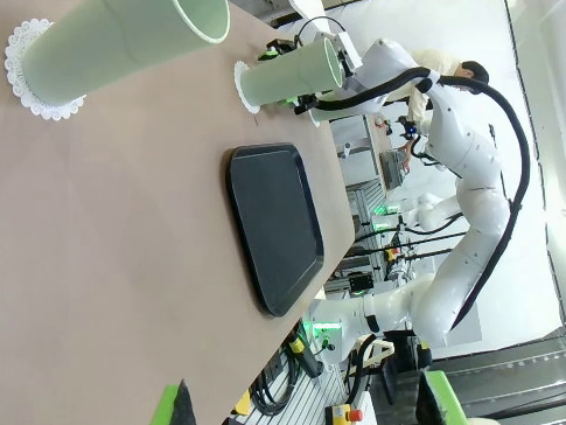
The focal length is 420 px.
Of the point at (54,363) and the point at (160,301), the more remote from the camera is the point at (160,301).
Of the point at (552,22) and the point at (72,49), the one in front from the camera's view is the point at (72,49).
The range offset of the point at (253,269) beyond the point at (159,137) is 0.125 m.
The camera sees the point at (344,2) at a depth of 3.371 m.
